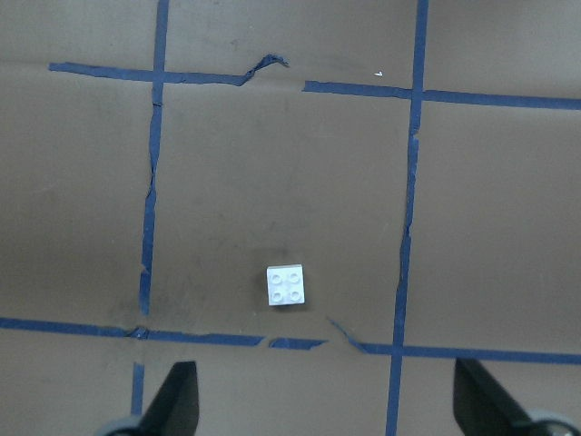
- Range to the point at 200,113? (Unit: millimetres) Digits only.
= 389
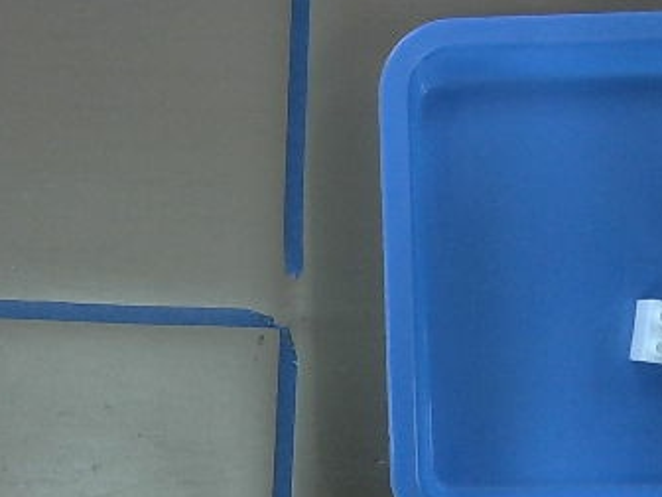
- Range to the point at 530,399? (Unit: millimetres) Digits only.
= 490
